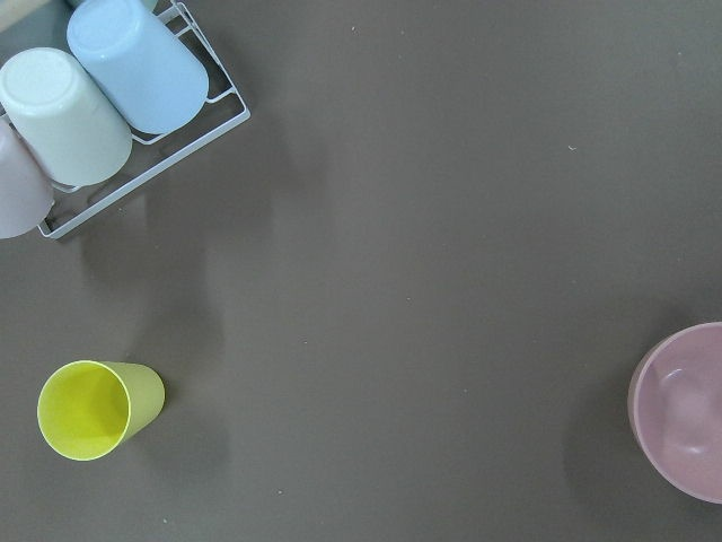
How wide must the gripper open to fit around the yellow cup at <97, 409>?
I'd say 9.6 cm.

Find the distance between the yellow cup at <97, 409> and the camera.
44.8 cm.

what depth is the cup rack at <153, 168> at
It's about 48.1 cm away.

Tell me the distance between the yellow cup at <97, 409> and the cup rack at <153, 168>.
I'd say 21.7 cm.

